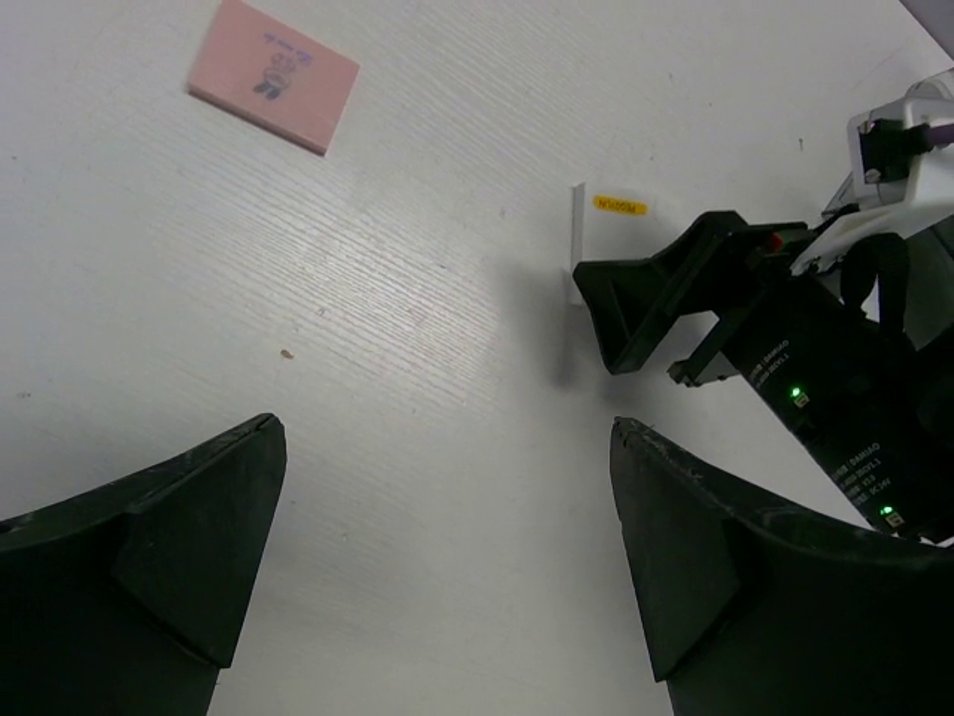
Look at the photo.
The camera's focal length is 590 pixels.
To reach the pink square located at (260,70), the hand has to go left.
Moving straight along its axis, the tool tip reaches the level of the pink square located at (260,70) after 22.8cm.
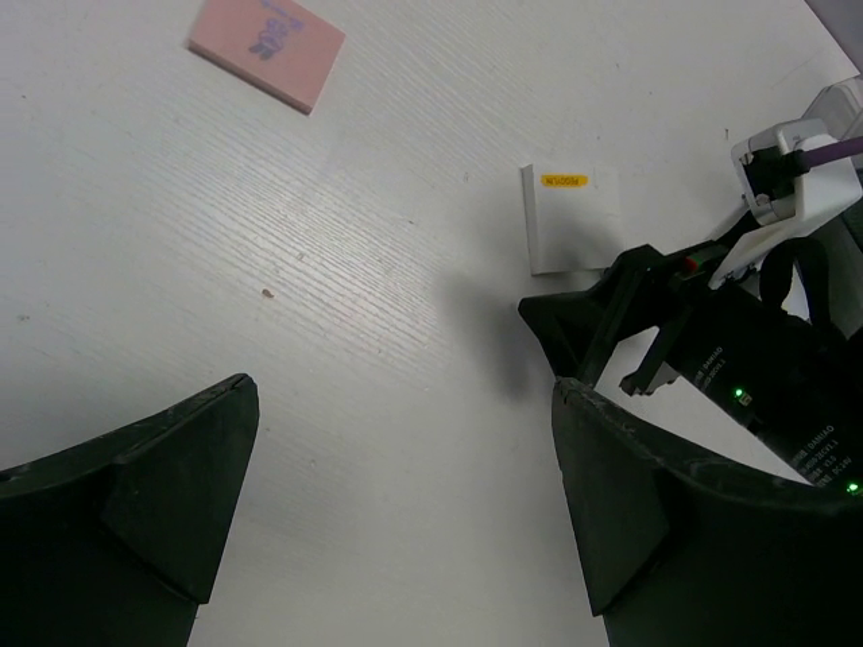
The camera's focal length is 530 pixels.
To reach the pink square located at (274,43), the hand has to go left.
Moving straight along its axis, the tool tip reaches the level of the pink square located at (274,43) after 23.7cm.
